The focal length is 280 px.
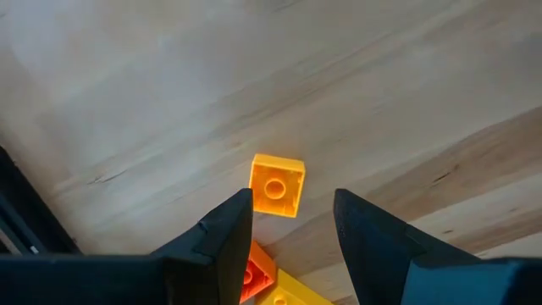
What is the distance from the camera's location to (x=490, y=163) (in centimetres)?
17.9

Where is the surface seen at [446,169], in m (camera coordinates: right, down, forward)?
(0.116, 0.009, 0.182)

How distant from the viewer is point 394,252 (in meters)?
0.066

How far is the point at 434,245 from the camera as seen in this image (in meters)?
0.065

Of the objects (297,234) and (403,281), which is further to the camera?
(297,234)

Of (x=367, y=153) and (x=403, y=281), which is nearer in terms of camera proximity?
(x=403, y=281)

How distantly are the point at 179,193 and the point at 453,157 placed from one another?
0.189 m

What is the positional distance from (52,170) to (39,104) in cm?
4.8

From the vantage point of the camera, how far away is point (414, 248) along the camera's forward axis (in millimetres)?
63

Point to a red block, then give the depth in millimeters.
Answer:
(253, 275), 190 millimeters

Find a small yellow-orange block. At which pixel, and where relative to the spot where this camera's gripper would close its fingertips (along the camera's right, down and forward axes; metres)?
(277,184), offset (-0.007, -0.001, 0.062)

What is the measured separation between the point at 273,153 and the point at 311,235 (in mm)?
68

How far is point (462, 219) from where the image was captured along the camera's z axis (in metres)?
0.191

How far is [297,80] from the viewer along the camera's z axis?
6.73 inches

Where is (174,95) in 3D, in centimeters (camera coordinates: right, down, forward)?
(-6.4, -3.9, 17.8)

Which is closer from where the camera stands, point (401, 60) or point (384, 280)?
point (384, 280)

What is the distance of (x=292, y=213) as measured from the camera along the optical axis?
17.3 centimetres

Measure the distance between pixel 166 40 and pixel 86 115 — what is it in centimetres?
7.7

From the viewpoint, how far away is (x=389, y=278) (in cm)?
6.9

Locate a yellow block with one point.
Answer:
(288, 297)
